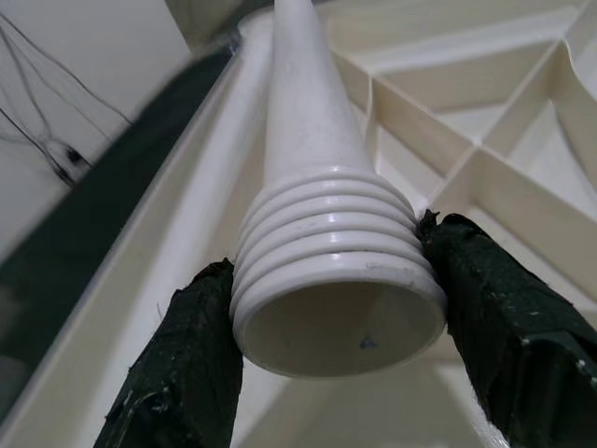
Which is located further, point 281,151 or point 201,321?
point 281,151

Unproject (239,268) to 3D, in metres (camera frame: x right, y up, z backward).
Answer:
(-0.013, -0.011, -0.083)

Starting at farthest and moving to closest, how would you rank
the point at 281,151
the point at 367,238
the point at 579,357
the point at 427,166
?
the point at 427,166 > the point at 281,151 > the point at 367,238 > the point at 579,357

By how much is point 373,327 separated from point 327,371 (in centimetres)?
1.6

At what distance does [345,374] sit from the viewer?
0.301ft

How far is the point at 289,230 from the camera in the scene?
0.253ft

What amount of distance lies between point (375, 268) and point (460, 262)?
1.8 centimetres

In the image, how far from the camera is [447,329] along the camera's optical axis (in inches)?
3.51

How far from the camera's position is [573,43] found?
187mm

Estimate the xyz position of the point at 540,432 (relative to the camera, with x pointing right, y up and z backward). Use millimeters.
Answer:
(39, -35, -61)

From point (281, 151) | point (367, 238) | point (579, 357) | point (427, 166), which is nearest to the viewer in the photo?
point (579, 357)

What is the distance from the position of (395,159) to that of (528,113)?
64mm

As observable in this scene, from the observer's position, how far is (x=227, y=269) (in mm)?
93

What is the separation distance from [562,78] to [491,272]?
0.162m

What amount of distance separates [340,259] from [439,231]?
0.030 m

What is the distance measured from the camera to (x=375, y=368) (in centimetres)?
9.2

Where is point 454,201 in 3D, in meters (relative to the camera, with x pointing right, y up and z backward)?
(0.064, 0.007, -0.155)

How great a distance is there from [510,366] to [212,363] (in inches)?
2.07

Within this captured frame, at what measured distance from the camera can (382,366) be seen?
9.1 cm

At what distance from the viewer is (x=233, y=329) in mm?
81

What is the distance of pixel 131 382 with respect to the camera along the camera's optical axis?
63 mm

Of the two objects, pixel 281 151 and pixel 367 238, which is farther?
pixel 281 151
